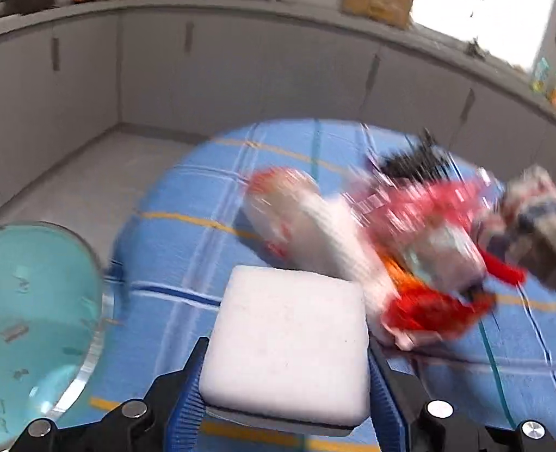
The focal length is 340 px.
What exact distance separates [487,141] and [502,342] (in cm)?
137.1

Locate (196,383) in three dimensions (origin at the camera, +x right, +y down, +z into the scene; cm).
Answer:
(-2.5, 4.6, 9.0)

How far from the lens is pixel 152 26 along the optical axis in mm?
1325

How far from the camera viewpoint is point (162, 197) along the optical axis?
29.2cm

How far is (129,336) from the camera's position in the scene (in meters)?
0.18

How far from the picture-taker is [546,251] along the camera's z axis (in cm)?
12.3

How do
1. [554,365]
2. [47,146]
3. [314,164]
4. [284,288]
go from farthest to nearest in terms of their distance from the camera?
[47,146] > [314,164] > [554,365] > [284,288]

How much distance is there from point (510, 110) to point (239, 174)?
1410 millimetres

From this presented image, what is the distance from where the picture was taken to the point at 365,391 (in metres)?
0.09

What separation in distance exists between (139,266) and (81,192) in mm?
1302

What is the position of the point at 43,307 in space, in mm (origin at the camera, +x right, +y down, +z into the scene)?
(-267, 84, 304)

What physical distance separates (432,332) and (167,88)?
5.433ft

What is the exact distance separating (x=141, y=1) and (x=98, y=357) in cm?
166.9

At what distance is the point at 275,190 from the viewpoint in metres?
0.24

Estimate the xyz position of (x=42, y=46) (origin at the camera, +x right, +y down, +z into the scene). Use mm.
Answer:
(-916, -738, 938)

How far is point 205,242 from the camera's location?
0.822 feet

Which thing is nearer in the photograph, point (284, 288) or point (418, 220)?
point (284, 288)

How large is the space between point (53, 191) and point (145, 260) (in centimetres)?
137.3

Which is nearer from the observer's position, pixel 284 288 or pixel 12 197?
pixel 284 288

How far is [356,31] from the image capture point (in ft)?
3.85

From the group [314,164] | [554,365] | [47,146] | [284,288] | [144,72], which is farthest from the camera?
[144,72]

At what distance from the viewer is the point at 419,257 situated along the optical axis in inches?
9.90

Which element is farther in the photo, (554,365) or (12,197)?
(12,197)
